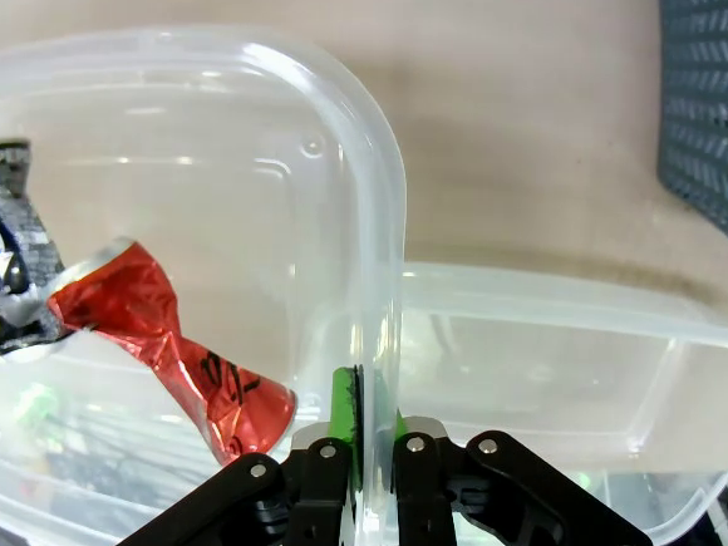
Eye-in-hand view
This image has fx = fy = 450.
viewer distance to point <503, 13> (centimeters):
23.9
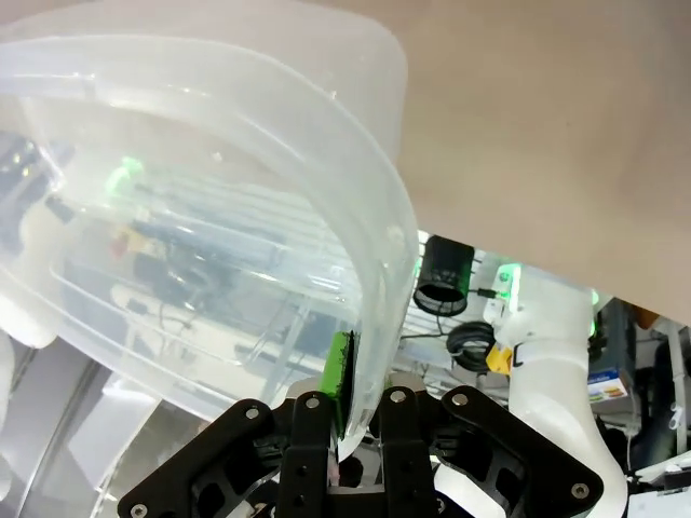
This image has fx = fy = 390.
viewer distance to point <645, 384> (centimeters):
185.3
